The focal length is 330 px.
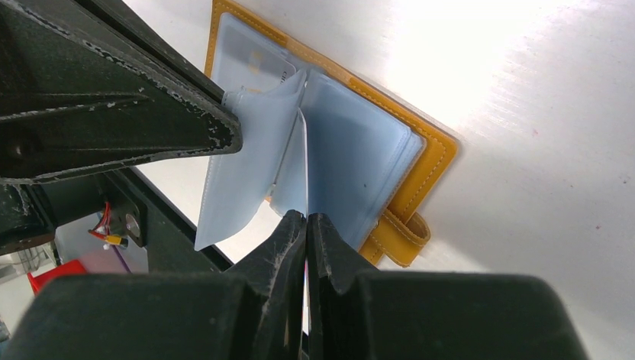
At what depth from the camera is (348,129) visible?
0.531ft

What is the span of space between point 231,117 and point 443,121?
0.289ft

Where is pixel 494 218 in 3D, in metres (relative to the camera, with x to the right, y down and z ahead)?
(0.076, 0.016, 0.142)

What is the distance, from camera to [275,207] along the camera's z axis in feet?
0.714

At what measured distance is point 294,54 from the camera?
0.174 m

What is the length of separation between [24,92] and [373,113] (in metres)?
0.128

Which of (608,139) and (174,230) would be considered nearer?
(608,139)

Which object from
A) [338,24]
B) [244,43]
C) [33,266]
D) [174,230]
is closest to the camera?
[338,24]

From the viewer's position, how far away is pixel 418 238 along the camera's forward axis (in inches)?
6.27

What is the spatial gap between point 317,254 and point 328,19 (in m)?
0.116

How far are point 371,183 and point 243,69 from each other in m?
0.103

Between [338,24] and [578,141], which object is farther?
[338,24]

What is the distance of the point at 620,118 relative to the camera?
0.353ft

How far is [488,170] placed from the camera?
13.7 cm

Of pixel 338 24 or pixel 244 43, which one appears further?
pixel 244 43

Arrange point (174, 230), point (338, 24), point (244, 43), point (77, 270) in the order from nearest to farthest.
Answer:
point (338, 24), point (244, 43), point (174, 230), point (77, 270)

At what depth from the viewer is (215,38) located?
8.12 inches

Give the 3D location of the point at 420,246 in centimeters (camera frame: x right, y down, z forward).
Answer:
(5.0, 3.2, 16.1)

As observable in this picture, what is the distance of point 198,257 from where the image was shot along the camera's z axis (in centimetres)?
32.5

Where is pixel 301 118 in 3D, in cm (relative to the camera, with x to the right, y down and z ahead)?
(-0.9, -3.3, 17.5)

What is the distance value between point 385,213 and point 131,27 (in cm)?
13.1

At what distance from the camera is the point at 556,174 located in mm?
123
